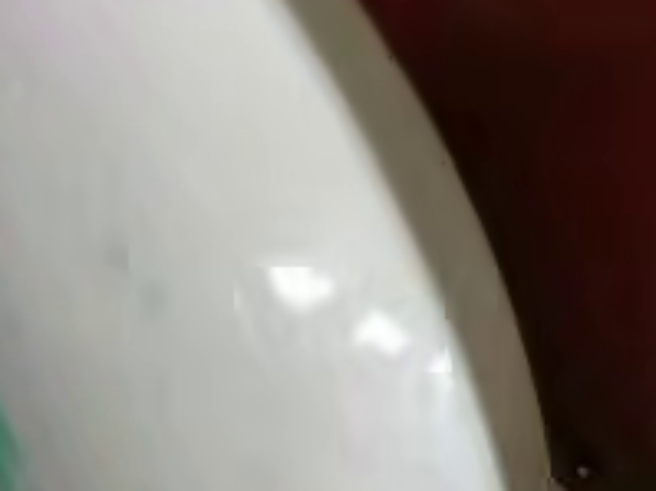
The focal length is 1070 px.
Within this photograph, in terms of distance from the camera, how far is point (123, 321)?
14.0 centimetres

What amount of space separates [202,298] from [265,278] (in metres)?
0.011

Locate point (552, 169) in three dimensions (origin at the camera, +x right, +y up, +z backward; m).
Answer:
(0.037, 0.012, -0.171)

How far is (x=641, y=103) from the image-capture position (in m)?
0.159

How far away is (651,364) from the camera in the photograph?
0.550ft

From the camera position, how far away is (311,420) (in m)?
0.124

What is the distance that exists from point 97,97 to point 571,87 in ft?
0.244

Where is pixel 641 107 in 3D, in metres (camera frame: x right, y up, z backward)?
(0.048, 0.021, -0.159)

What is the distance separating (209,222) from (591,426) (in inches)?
3.33

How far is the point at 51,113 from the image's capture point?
0.134 m

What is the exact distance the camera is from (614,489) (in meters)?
0.177

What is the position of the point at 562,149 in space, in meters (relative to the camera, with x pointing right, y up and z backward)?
(0.038, 0.015, -0.169)

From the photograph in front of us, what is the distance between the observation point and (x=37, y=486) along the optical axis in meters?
0.162

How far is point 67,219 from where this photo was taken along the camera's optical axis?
0.457 feet

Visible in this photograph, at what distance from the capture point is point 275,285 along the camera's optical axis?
0.121 meters

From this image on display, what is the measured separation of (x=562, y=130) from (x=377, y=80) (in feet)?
0.263
